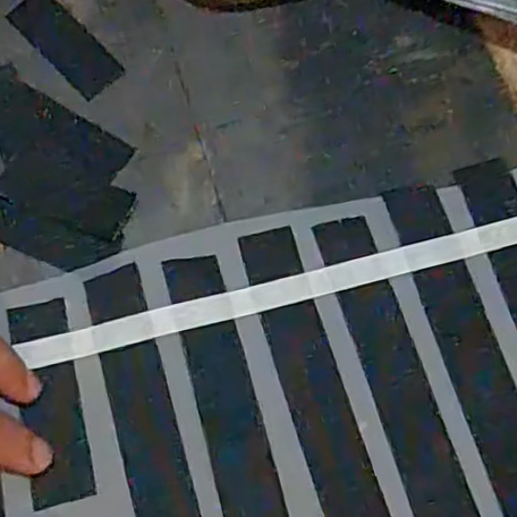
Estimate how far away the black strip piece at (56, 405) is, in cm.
29.6
